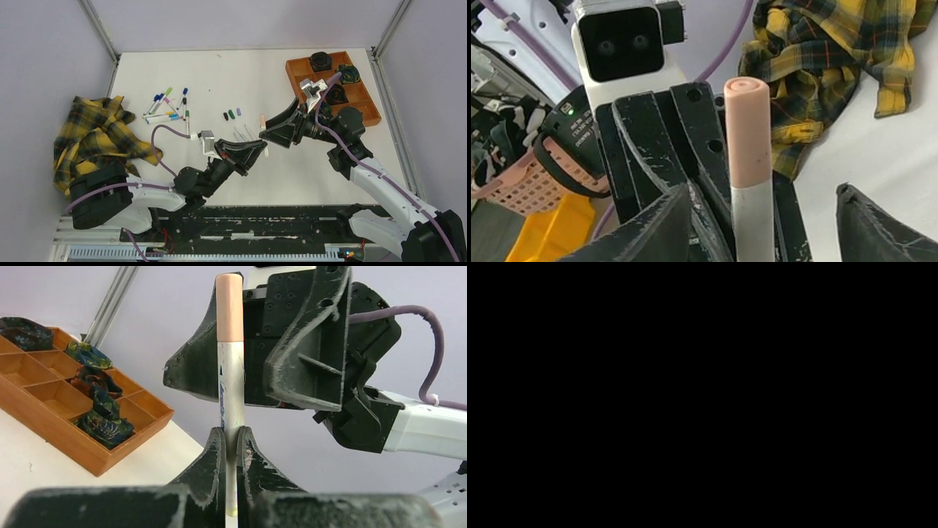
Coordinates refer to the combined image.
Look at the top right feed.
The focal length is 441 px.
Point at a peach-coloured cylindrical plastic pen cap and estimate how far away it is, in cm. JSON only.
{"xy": [746, 128], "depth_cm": 11.5}
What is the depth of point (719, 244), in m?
0.16
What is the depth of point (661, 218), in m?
0.11
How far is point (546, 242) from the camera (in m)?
0.76
